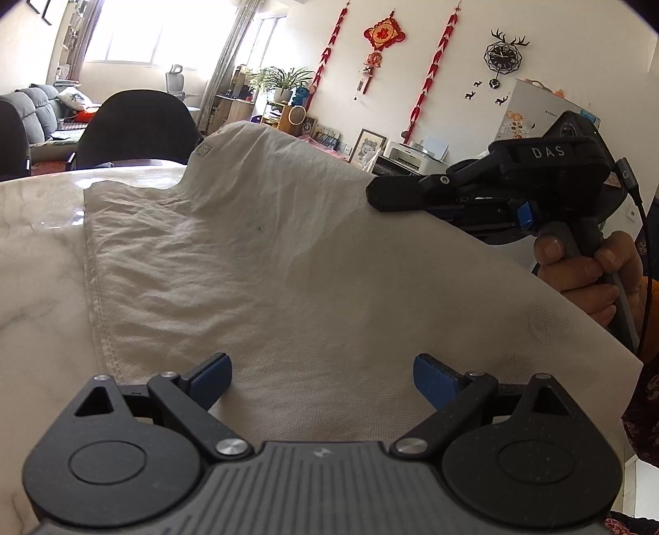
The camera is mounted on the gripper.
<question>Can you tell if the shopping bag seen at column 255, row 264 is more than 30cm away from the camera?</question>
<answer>No</answer>
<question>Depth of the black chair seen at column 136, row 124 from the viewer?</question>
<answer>78.7cm</answer>
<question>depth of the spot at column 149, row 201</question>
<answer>26.1cm</answer>
